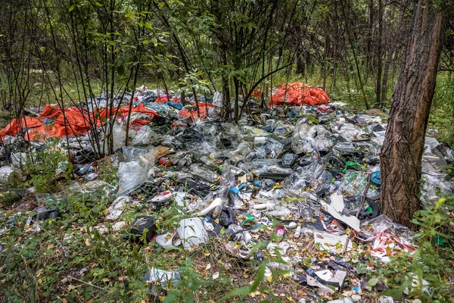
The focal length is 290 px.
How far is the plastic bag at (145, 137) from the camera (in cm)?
372.4
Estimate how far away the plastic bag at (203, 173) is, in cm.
302.1
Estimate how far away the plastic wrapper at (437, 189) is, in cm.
229.3
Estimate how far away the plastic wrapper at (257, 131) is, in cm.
404.7
